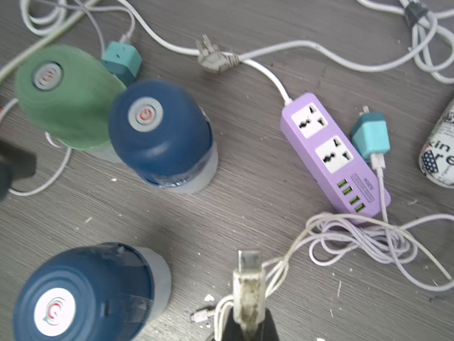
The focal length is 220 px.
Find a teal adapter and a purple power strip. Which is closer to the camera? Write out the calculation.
Teal adapter: pixel (120, 60), depth ≈ 30.2 cm
Purple power strip: pixel (347, 180), depth ≈ 25.0 cm
Comparison: 25.0 < 30.2
Answer: purple power strip
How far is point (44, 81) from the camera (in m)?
0.199
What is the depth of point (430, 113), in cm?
29.4
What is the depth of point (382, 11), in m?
0.332
